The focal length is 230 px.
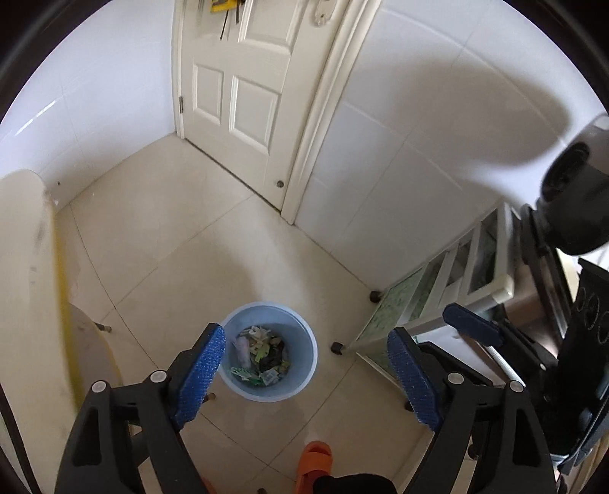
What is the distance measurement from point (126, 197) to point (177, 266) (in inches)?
19.65

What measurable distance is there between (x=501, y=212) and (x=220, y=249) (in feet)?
3.01

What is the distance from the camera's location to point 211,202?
0.99 metres

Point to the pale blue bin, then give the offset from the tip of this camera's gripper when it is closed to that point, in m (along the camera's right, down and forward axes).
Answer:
[269,352], offset (-0.117, 0.248, 0.591)

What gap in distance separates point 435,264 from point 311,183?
488 millimetres

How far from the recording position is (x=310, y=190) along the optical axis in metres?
0.83

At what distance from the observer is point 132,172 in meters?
0.95

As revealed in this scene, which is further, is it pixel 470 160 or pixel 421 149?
pixel 421 149

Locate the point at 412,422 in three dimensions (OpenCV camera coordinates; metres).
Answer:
(0.438, 0.661, 0.759)

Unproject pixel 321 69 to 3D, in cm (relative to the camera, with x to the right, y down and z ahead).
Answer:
(3.9, -50.9, 47.2)

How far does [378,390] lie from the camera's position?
0.80 metres

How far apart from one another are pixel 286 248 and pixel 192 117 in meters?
0.87

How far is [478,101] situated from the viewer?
0.30 meters

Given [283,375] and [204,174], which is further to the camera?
[204,174]

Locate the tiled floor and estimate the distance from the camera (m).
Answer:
(198,236), 0.902 m

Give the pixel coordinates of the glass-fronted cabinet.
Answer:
[430, 304]

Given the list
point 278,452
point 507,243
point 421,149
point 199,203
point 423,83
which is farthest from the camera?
point 199,203

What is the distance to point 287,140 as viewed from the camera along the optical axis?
72.8 centimetres

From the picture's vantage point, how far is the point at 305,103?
58.1cm

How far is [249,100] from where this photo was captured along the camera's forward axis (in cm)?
70.1
